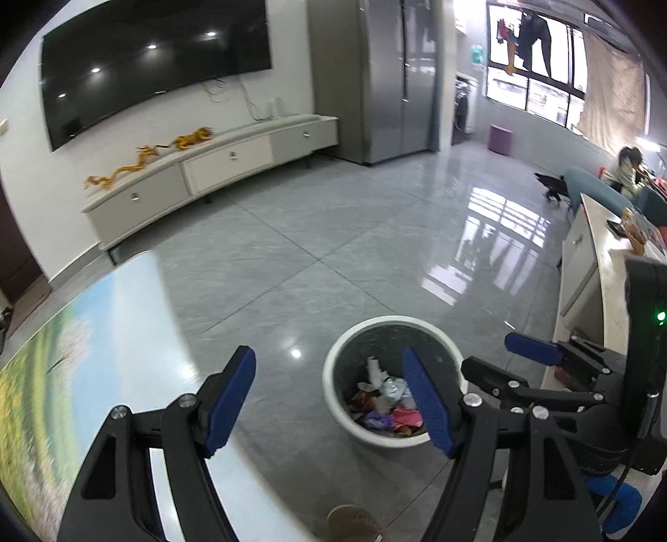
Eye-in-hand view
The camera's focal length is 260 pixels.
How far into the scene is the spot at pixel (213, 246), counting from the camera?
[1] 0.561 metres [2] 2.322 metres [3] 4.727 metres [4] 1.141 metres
[4]
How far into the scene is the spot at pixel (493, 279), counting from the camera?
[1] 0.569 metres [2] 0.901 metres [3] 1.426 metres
[2]
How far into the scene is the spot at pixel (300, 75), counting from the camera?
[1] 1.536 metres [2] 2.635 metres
[1]
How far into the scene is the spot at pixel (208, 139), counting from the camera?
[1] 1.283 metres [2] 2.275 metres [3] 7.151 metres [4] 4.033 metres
[1]
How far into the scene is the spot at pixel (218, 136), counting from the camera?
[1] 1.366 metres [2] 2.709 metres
[1]
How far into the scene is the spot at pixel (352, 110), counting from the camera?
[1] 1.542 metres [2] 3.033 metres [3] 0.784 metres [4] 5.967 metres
[1]
